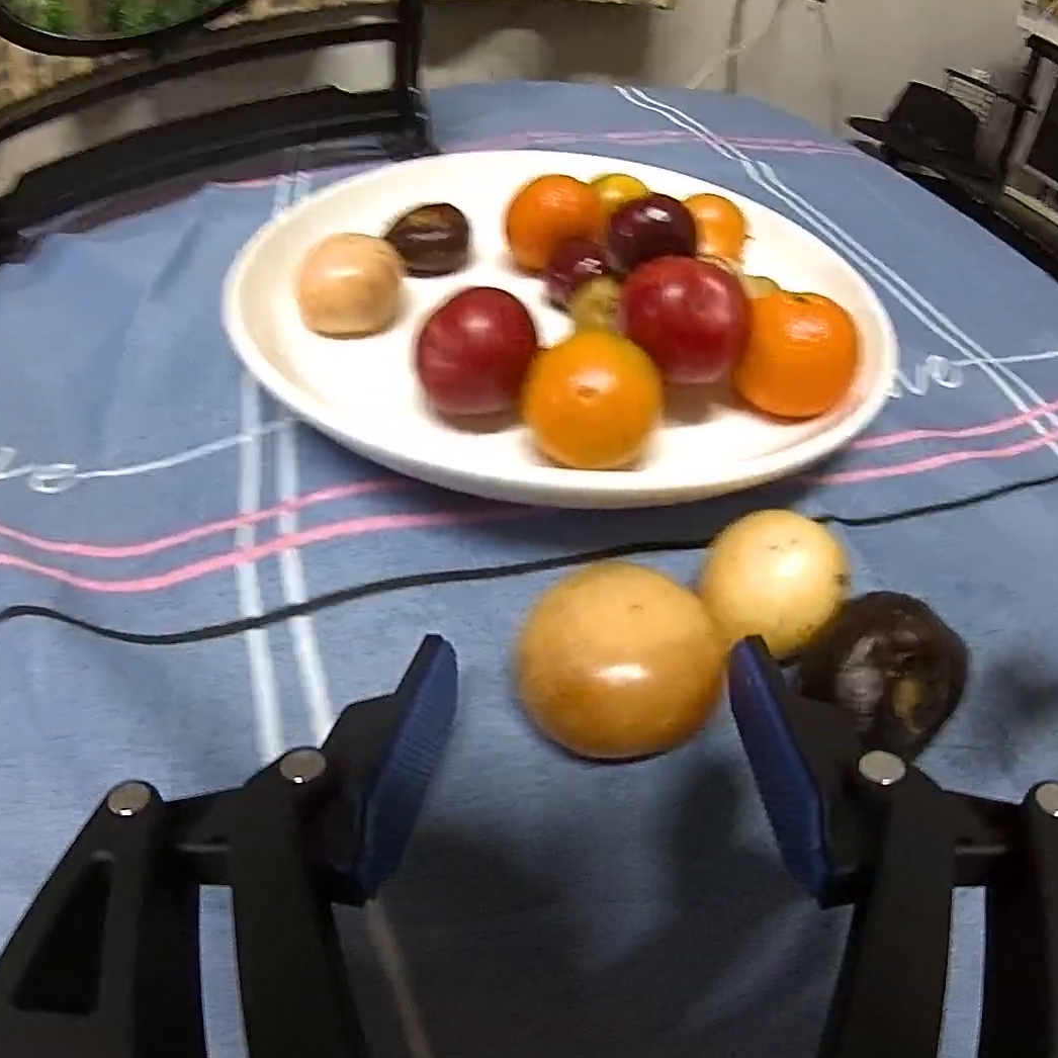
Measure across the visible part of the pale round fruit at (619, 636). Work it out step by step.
Actual size ≈ 4.2 cm
Opposite edges: (619, 562), (619, 759)
Apparent size = 759 - 562 = 197 px
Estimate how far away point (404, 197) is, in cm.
27.3
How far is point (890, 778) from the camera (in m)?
0.070
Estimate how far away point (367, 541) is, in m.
0.156
